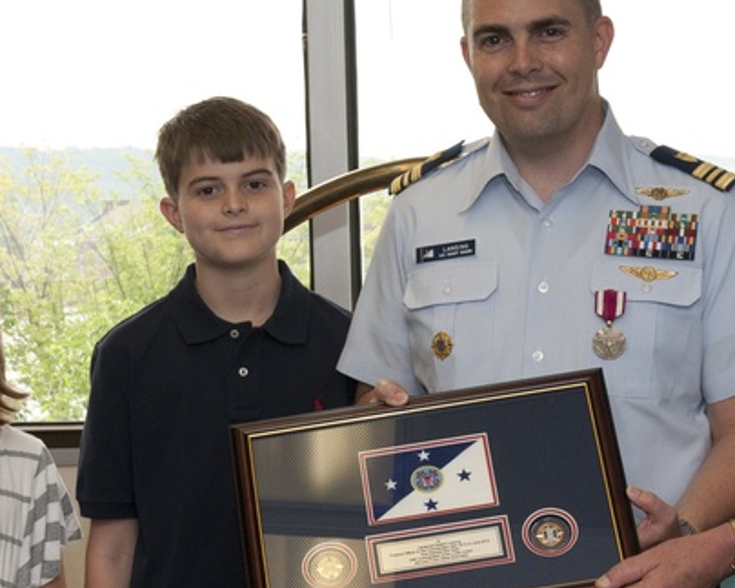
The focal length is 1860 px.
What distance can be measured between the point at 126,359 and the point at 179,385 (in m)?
0.08

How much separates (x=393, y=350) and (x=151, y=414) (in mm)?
310

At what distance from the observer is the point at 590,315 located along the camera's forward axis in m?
2.12

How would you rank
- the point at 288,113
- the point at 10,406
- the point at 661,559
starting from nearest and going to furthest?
the point at 661,559
the point at 10,406
the point at 288,113

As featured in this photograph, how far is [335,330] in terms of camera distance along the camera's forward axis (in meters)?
2.34

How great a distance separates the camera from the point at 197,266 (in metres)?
2.32

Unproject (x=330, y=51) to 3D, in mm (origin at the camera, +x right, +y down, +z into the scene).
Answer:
(-71, -454, 3543)

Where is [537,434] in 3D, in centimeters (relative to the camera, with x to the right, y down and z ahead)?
(18, 15, 203)

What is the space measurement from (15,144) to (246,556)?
5.88 feet

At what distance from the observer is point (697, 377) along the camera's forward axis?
84.3 inches

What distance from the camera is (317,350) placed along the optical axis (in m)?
2.31

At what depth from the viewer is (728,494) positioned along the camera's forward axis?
2074mm

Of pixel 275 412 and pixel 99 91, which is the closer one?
pixel 275 412

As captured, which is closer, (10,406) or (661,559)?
(661,559)

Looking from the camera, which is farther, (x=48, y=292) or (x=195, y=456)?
(x=48, y=292)

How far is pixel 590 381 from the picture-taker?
2016 millimetres

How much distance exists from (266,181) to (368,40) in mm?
1374

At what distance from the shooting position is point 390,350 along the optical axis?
88.3 inches

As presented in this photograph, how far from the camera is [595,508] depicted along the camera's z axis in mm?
2011

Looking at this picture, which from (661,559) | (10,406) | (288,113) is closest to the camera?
(661,559)

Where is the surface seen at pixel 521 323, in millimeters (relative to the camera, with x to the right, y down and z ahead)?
(176, 34, 2145)

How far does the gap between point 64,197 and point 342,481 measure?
67.9 inches

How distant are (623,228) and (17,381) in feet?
5.97
